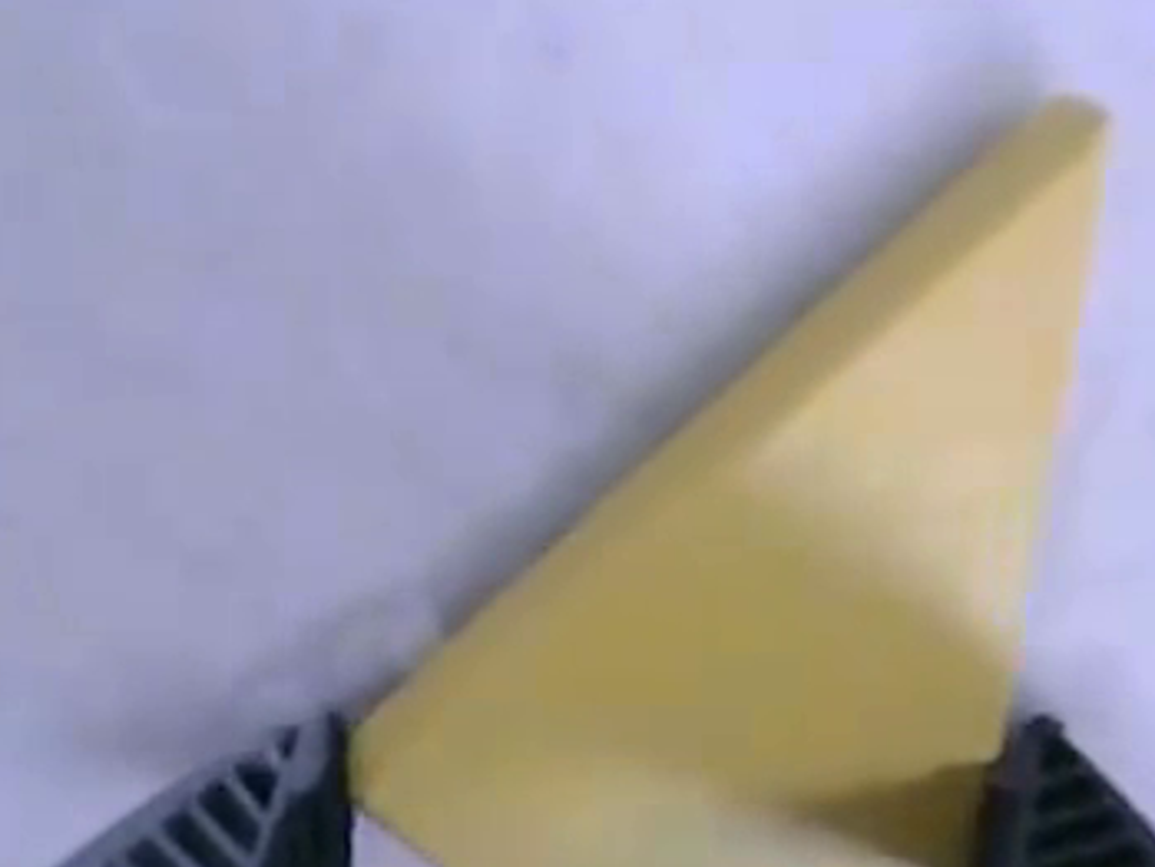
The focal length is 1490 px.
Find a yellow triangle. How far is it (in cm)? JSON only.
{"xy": [696, 752], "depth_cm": 11.5}
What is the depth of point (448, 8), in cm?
10.0
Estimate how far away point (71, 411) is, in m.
0.112
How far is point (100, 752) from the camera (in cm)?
12.3
